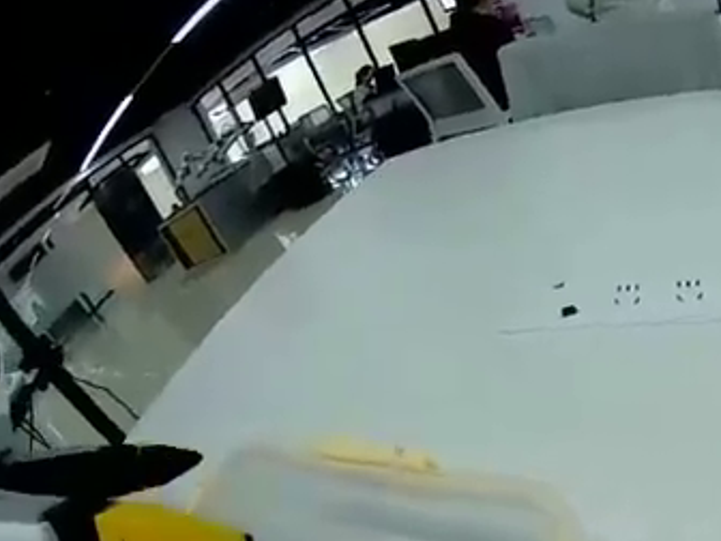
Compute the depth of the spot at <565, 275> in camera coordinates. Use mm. 318 mm.
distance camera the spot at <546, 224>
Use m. 0.403 m.
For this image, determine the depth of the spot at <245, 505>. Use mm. 278 mm.
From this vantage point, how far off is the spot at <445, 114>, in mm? 2031 mm.
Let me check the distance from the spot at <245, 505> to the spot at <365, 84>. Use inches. 191.6 in.
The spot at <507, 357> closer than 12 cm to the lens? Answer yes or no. No.
